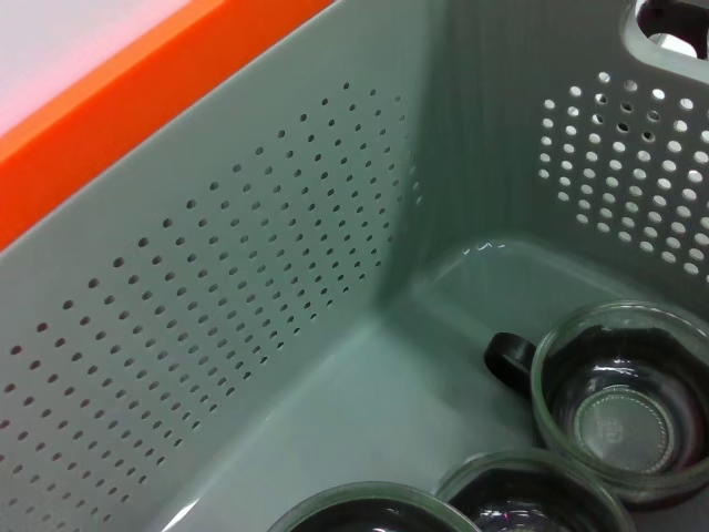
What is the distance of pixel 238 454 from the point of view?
32.0 centimetres

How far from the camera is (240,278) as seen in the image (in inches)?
10.44

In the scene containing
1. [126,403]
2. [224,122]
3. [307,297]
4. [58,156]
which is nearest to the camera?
[58,156]

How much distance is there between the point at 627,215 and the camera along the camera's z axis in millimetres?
291

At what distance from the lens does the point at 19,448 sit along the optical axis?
23.6cm

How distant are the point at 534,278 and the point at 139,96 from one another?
0.215 metres

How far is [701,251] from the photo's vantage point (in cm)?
27.6

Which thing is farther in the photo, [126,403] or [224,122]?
[126,403]

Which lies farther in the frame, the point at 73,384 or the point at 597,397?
the point at 597,397

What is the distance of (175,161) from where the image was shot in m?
0.216

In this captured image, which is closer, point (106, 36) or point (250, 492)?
point (106, 36)

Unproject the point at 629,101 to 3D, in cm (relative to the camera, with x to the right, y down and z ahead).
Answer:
(10.3, -6.2, 24.8)

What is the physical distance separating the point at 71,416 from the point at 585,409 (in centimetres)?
20.4

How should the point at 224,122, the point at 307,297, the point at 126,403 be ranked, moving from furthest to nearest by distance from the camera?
the point at 307,297
the point at 126,403
the point at 224,122

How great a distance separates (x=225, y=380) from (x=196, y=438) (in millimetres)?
30

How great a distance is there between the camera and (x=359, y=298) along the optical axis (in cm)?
33.3

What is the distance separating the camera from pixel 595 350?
0.284m

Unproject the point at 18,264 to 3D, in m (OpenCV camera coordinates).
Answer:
(-0.095, -0.002, 0.197)

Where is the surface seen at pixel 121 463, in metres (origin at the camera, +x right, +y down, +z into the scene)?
(-0.092, 0.079, 0.277)

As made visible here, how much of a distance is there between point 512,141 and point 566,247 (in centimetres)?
6.8

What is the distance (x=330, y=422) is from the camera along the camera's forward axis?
0.319 metres

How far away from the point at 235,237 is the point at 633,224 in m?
0.170

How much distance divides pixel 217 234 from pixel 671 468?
0.648 feet
